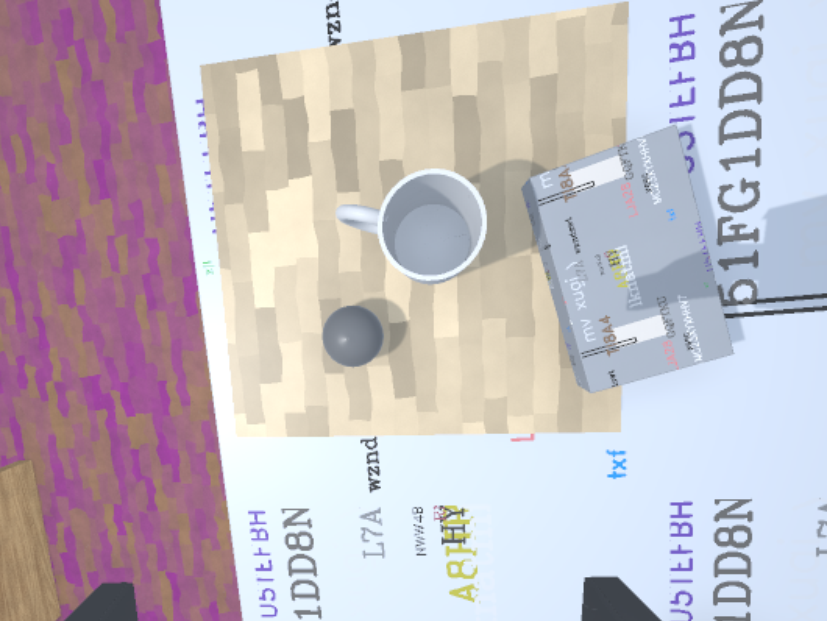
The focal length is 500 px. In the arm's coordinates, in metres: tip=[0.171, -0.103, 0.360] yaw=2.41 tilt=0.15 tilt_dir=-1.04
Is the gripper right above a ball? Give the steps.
Ball: at (353, 336)
Spot straight below the gripper: (415, 372)
Gap right in the picture ≈ -0.045 m
Gap up in the picture ≈ 0.036 m
Picture right, in the arm's axes = (cos(yaw), sin(yaw)) = (cos(2.41), sin(2.41)) = (-0.744, 0.668)
Picture up, in the arm's axes = (-sin(yaw), cos(yaw)) = (-0.668, -0.744)
Move = gap right × picture right + gap up × picture up = -0.045 × (-0.744, 0.668) + 0.036 × (-0.668, -0.744) = (0.009, -0.057) m
Target = tip + move = (0.171, -0.103) + (0.009, -0.057) = (0.180, -0.160) m
Length of the move = √(0.009² + (-0.057)²) = 0.058 m
Lined up (within 0.02 m)? 0.058 ≥ 0.02, so no
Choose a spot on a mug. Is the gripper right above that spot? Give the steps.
Mug: at (425, 225)
Spot straight below the gripper: (415, 372)
Gap right in the picture ≈ 0.009 m
Gap up in the picture ≈ 0.121 m
Picture right, in the arm's axes = (cos(yaw), sin(yaw)) = (cos(2.41), sin(2.41)) = (-0.744, 0.668)
Picture up, in the arm's axes = (-sin(yaw), cos(yaw)) = (-0.668, -0.744)
Move = gap right × picture right + gap up × picture up = 0.009 × (-0.744, 0.668) + 0.121 × (-0.668, -0.744) = (-0.088, -0.084) m
Target = tip + move = (0.171, -0.103) + (-0.088, -0.084) = (0.083, -0.187) m
Length of the move = √((-0.088)² + (-0.084)²) = 0.122 m
Lined up (within 0.02 m)? 0.122 ≥ 0.02, so no
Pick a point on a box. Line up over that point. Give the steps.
Box: at (628, 262)
Spot straight below the gripper: (415, 372)
Gap right in the picture ≈ 0.151 m
Gap up in the picture ≈ 0.085 m
Picture right, in the arm's axes = (cos(yaw), sin(yaw)) = (cos(2.41), sin(2.41)) = (-0.744, 0.668)
Picture up, in the arm's axes = (-sin(yaw), cos(yaw)) = (-0.668, -0.744)
Move = gap right × picture right + gap up × picture up = 0.151 × (-0.744, 0.668) + 0.085 × (-0.668, -0.744) = (-0.169, 0.038) m
Target = tip + move = (0.171, -0.103) + (-0.169, 0.038) = (0.002, -0.065) m
Length of the move = √((-0.169)² + 0.038²) = 0.173 m
Lined up before the move (within 0.02 m)? 0.173 ≥ 0.02, so no
